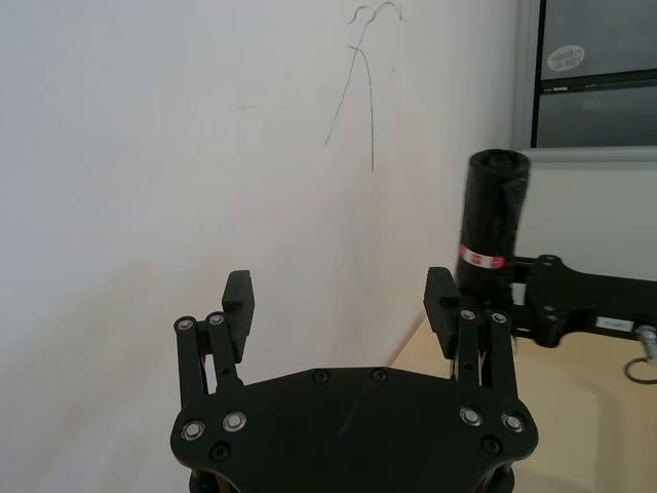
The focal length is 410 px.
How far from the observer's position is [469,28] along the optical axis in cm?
64.0

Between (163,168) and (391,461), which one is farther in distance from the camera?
(163,168)

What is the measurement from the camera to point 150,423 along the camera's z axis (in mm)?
220

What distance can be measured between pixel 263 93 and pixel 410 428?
0.235m

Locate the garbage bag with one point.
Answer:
(493, 205)

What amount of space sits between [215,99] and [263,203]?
3.10 inches

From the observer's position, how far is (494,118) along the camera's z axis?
847 millimetres

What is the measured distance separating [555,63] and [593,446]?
3.215 feet

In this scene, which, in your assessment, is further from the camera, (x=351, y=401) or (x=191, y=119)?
(x=191, y=119)

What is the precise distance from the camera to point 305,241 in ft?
1.125

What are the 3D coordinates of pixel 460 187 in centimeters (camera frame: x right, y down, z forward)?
(22.7, -10.3, 68.8)

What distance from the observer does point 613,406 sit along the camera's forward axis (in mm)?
503

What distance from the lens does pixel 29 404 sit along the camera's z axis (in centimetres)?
16.9

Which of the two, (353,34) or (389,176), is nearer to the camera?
(353,34)

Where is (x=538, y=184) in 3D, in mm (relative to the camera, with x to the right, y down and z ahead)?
(418, -126, 797)

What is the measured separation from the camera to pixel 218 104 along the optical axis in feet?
0.791

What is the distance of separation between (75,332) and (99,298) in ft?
0.059

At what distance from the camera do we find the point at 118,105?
7.51 inches
